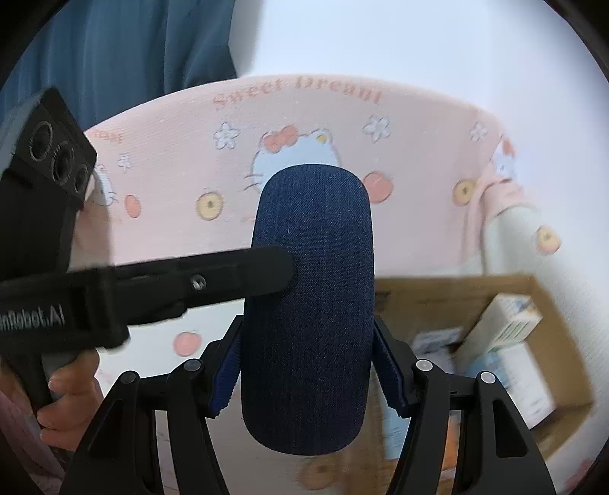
Prompt: Tell which is farther away: pixel (346, 435) or pixel (236, 171).
a) pixel (346, 435)
b) pixel (236, 171)
Response: b

Prompt: Pixel (433, 156) is how far from the camera?
a) 0.278 meters
b) 0.425 meters
Response: b

Prompt: Is pixel (408, 217) less than 0.8 meters away from where the picture was taken?
a) Yes
b) No
Response: a

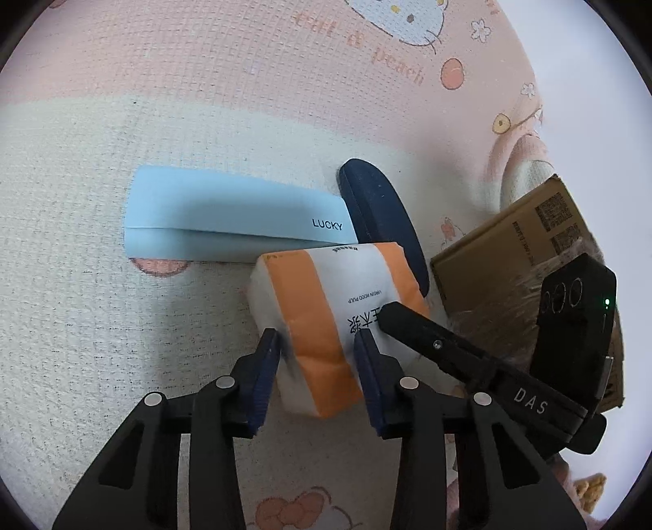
Prompt: Tell which is farther away: pixel (257, 277) or pixel (235, 373).
a) pixel (235, 373)
b) pixel (257, 277)
Response: b

Prompt: Pixel (333, 183) is how far from the camera?
a) 0.262 meters
b) 0.754 meters
c) 0.373 meters
d) 0.530 meters
Response: a

Prompt: Is pixel (249, 62) less than 0.08 meters away from where the picture was taken?
a) No
b) Yes
Response: a

